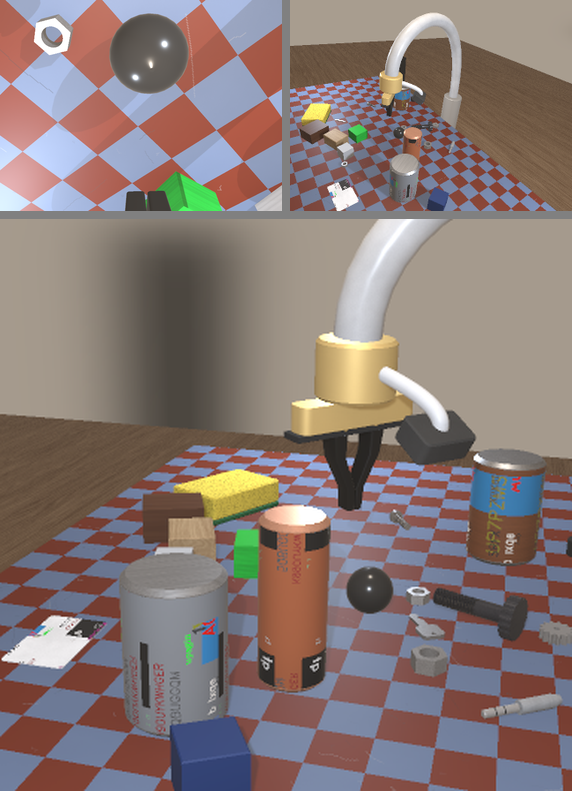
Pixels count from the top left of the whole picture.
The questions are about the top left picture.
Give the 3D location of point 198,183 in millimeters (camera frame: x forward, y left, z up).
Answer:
(229, -48, -66)

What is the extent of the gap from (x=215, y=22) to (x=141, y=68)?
0.208 ft

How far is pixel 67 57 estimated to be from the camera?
0.17 meters

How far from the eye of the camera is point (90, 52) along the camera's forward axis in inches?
6.56

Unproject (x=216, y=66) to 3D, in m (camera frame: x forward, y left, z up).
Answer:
(0.176, -0.048, 0.025)

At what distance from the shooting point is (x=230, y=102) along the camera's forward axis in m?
0.19

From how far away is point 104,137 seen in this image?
20.0 centimetres

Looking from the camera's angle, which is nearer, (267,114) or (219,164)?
(267,114)

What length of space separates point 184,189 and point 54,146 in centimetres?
10.5

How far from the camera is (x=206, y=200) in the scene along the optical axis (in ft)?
0.71

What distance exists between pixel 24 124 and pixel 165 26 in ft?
0.41

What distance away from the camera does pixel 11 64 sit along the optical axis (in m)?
0.17

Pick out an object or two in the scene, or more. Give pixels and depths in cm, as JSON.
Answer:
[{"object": "nut", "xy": [46, 41], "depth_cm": 15.6}, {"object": "ball", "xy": [149, 53], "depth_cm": 12.6}]

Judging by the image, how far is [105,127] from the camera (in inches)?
7.71

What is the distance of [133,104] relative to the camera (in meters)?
0.19

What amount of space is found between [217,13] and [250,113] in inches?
3.07

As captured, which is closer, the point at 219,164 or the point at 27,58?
the point at 27,58

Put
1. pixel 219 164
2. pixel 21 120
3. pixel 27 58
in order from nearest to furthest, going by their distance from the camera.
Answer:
pixel 27 58 < pixel 21 120 < pixel 219 164
